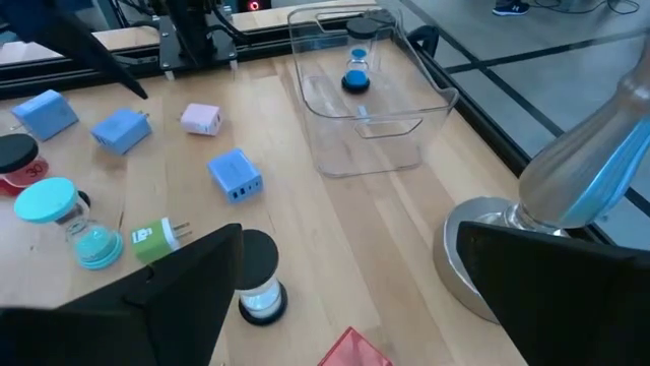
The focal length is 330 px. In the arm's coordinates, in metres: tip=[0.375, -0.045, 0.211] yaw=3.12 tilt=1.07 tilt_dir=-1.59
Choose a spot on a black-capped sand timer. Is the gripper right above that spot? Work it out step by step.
Black-capped sand timer: at (258, 277)
Going straight down, the gripper lands: below the image
Offset right in the image: about -0.058 m
Offset up in the image: about 0.044 m
Image right, in the arm's axes = (cos(yaw), sin(yaw)) = (cos(3.12), sin(3.12)) = (-1.000, 0.022)
Image up, in the arm's axes = (-sin(yaw), cos(yaw)) = (-0.022, -1.000)
Move = offset right * image right + offset up * image up = -0.058 * (-1.000, 0.022) + 0.044 * (-0.022, -1.000) = (0.057, -0.045) m
New position = tip + move = (0.375, -0.045) + (0.057, -0.045) = (0.432, -0.090) m
Length of the move = sqrt(0.057^2 + (-0.045)^2) = 0.073 m
Lined up (within 0.02 m)? 0.073 >= 0.02, so no
